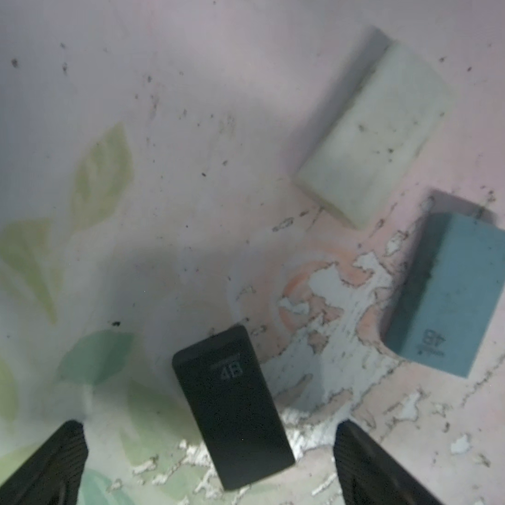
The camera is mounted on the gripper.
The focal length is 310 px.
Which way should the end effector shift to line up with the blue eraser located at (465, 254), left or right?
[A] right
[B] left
[A]
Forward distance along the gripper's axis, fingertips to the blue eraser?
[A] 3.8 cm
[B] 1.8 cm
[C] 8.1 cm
[B]
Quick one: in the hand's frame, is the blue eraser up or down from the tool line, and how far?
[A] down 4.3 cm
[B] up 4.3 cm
[B]
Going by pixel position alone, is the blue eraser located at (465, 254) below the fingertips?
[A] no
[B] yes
[A]
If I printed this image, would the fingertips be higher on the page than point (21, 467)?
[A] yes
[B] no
[A]
